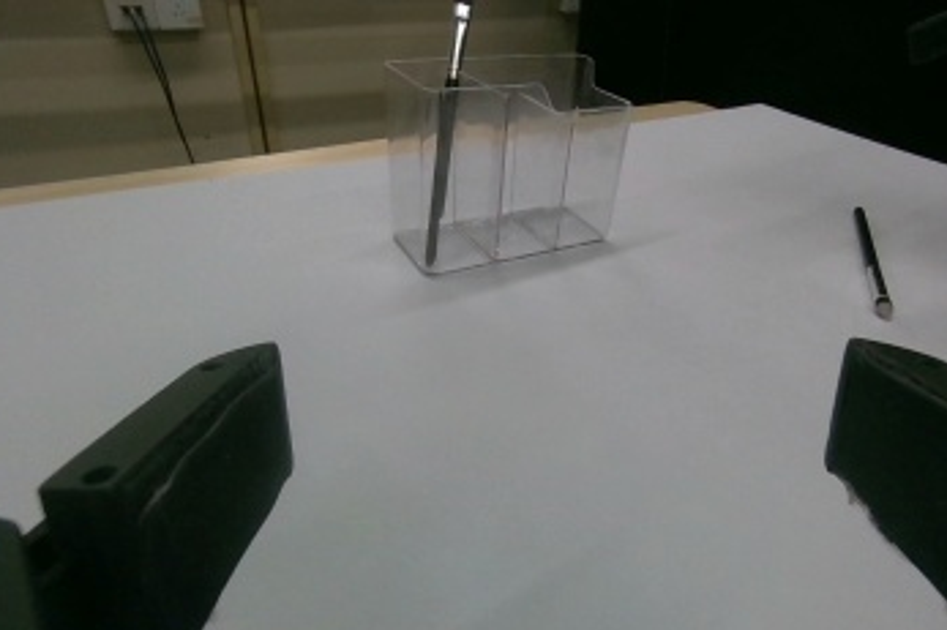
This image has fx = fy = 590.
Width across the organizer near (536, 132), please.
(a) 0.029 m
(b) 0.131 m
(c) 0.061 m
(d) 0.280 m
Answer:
b
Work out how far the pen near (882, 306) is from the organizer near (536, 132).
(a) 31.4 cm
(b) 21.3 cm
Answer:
b
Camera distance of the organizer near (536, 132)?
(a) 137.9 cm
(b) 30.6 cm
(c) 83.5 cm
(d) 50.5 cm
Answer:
b
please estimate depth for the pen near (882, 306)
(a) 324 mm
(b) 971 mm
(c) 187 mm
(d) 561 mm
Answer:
a
